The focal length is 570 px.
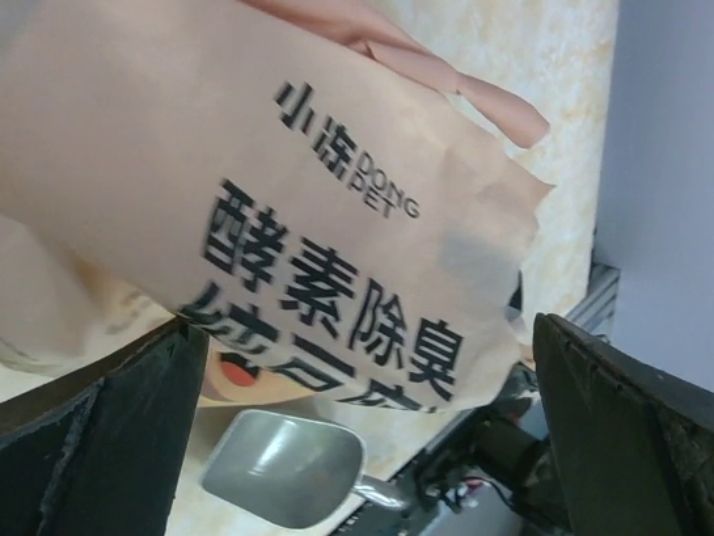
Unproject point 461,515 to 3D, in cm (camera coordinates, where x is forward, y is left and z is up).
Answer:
(68.5, -12.7, -29.8)

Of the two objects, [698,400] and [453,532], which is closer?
[698,400]

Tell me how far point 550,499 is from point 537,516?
0.91 inches

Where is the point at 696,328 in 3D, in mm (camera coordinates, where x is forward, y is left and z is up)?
(726, -443, -78)

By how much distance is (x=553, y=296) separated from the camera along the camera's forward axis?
66.3 cm

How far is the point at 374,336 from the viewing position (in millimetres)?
169

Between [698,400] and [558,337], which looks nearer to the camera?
[698,400]

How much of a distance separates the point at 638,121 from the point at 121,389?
68.9 cm

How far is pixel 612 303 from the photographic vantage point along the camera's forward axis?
80.2 centimetres

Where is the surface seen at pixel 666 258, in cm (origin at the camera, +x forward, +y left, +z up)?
(71.1, -39.5, 1.2)

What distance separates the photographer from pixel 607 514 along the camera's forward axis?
0.338 ft

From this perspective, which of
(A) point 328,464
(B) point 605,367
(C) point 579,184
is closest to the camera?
(B) point 605,367

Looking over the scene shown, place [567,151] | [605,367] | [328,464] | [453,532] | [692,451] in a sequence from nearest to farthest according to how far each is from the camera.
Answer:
[692,451] → [605,367] → [328,464] → [567,151] → [453,532]

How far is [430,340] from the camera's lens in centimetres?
18.2

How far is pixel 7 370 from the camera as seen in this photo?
26.7 cm

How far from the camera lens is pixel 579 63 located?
1.705ft

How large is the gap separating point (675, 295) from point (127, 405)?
0.774 m

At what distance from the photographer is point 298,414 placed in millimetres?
380

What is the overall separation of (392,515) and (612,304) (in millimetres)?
451

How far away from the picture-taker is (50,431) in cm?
7.8

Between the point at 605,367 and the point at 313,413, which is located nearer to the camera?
the point at 605,367

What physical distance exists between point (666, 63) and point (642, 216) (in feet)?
0.636

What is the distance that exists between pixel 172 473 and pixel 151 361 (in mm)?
29
